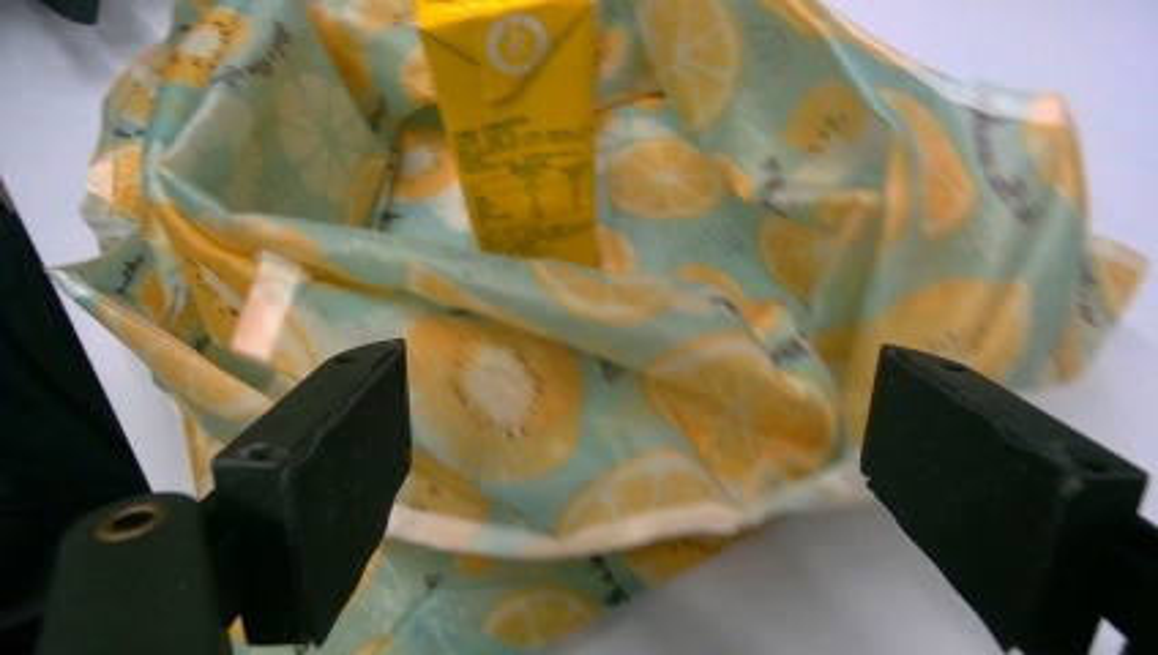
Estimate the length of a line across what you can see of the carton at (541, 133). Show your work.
Physical size ≈ 3.9 cm
Edge pixels: (446, 133), (594, 133)
Apparent size = 594 − 446 = 148 px
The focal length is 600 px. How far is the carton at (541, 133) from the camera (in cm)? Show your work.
Distance from the camera = focal length × physical size / apparent size = 600 × 3.9 / 148 = 15.8 cm
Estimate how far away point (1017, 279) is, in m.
0.118
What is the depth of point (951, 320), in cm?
12.6
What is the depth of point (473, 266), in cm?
12.7
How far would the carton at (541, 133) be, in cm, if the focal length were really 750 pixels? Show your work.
Distance from the camera = focal length × physical size / apparent size = 750 × 3.9 / 148 = 19.8 cm
